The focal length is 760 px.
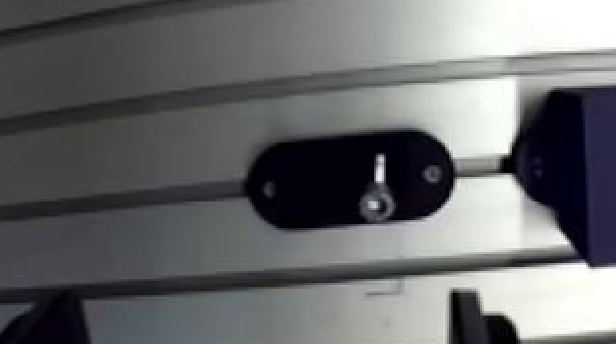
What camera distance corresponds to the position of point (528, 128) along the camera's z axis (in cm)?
36.5

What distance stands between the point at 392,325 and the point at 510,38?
6.38 inches

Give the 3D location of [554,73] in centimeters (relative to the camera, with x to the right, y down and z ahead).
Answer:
(12.3, -5.1, 36.4)

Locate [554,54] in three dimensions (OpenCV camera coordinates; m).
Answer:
(0.122, -0.061, 0.362)

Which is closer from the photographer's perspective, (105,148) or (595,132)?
(595,132)

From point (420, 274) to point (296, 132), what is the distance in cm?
9.9

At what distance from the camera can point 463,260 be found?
0.391 metres

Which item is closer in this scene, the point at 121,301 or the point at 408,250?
the point at 408,250

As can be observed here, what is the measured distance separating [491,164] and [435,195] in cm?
3.8

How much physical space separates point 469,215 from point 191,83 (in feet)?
0.523

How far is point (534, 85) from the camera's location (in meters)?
0.366

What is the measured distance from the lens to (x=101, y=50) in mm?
397

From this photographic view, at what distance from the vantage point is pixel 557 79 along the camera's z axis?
1.193 ft

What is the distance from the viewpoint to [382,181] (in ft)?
1.118

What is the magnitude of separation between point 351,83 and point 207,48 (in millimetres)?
77

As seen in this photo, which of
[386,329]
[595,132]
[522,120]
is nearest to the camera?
[595,132]

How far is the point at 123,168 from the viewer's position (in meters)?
0.405

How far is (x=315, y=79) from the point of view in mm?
388

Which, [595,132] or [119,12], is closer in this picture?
[595,132]

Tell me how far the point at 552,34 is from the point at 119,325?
28.5 centimetres

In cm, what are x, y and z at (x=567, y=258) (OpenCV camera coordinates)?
(13.7, 4.5, 38.2)

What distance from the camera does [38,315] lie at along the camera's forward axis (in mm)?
158

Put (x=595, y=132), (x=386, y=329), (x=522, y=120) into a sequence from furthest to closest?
(x=386, y=329), (x=522, y=120), (x=595, y=132)
